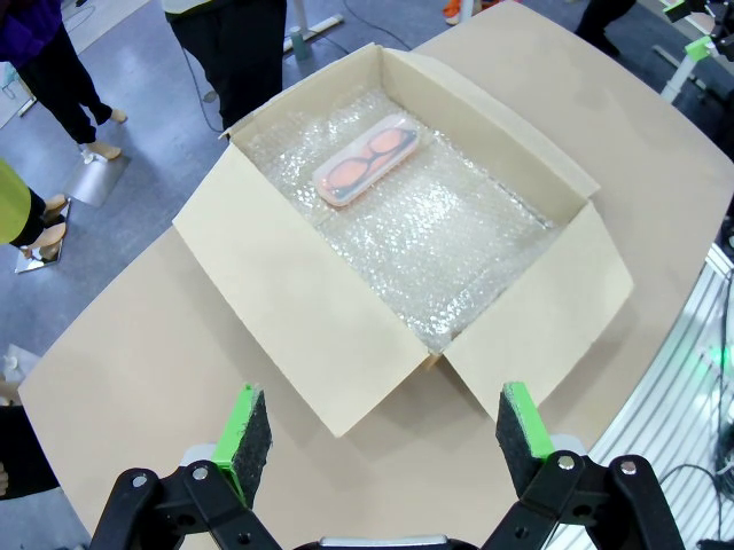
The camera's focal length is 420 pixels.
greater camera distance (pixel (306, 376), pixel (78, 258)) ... pixel (78, 258)
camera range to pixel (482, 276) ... 19.2 in
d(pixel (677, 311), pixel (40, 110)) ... 128.7 in
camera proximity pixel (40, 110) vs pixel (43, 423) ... pixel (43, 423)
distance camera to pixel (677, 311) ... 18.5 in
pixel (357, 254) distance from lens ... 19.9 in
